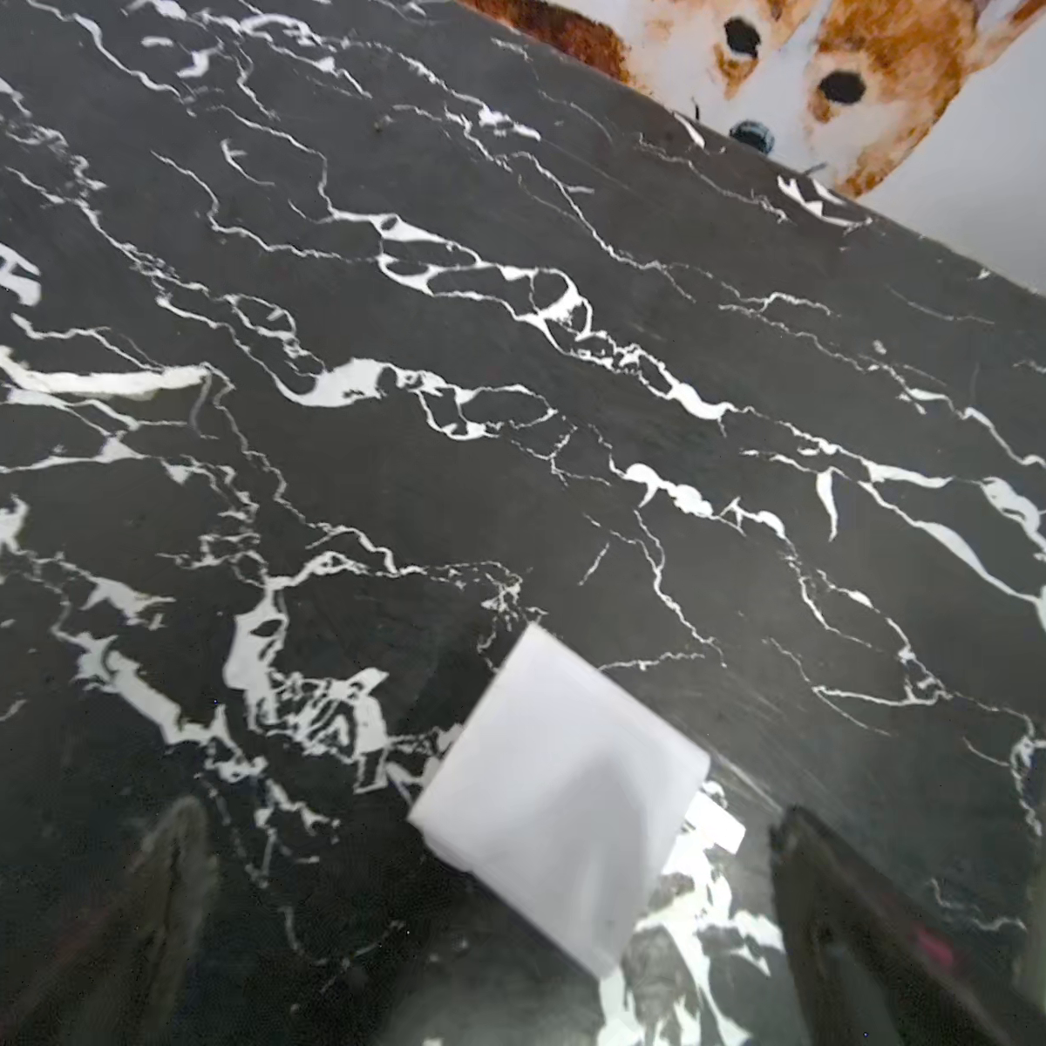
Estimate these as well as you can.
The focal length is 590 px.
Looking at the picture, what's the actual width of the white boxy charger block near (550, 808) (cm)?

About 5.0 centimeters across.

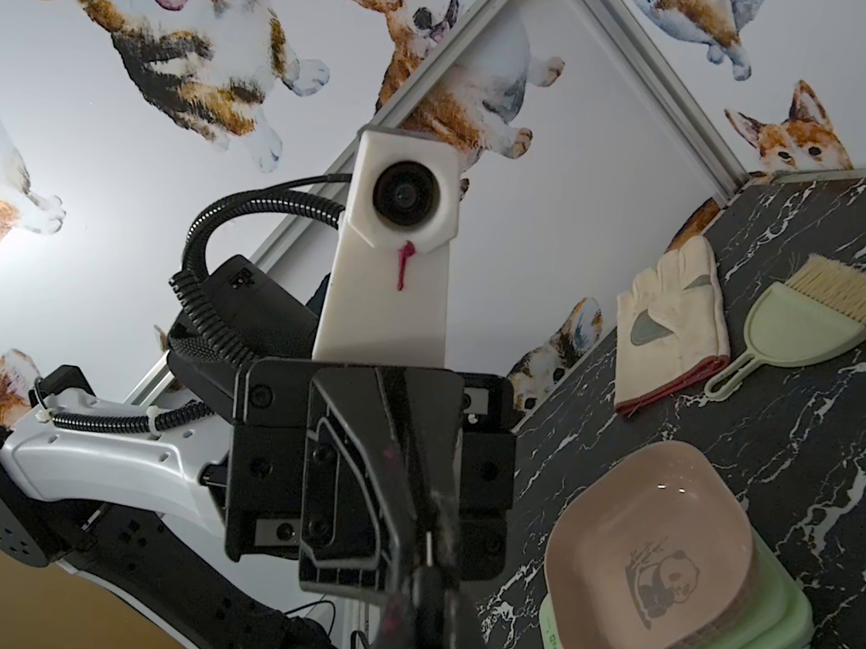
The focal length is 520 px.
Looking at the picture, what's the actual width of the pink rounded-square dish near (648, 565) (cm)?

About 14.4 centimeters across.

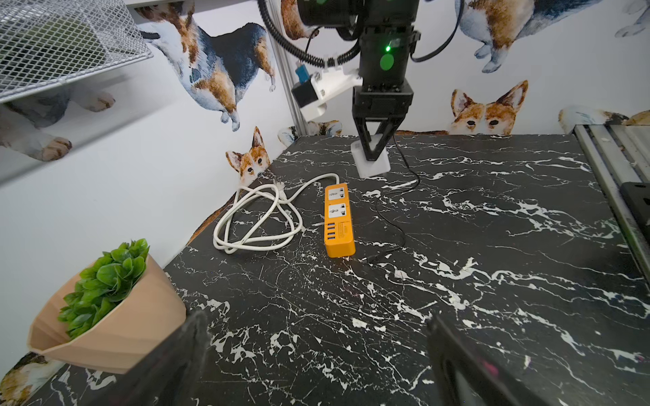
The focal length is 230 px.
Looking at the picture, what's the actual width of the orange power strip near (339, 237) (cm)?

About 4.7 centimeters across.

